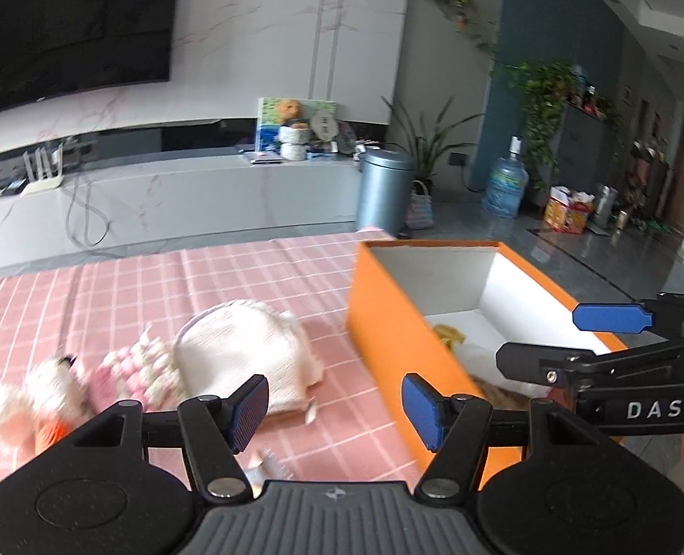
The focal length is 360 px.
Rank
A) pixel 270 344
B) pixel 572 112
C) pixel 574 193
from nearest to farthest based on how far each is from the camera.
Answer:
1. pixel 270 344
2. pixel 572 112
3. pixel 574 193

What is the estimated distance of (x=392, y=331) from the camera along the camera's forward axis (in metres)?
0.323

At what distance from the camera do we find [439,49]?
1.815m

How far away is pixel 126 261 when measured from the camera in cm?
51.6

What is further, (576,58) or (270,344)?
(576,58)

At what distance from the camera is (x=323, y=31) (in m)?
1.513

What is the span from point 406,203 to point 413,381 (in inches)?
63.90

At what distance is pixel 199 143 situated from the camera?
1.565 meters

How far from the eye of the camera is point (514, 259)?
435 millimetres

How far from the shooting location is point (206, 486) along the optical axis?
0.190ft

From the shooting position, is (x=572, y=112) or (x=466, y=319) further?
(x=572, y=112)

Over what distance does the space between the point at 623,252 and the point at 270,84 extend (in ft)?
8.971

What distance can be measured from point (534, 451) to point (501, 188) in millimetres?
2530

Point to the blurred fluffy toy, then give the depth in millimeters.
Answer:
(36, 404), 211 millimeters

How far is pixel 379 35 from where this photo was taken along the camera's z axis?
1628 mm

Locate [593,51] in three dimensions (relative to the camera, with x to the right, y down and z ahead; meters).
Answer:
(2.315, -2.120, 2.248)

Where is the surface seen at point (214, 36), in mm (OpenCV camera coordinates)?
(-568, -1108, 1311)

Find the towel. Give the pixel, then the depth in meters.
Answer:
(241,355), 0.340 meters

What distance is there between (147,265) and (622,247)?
3.239m
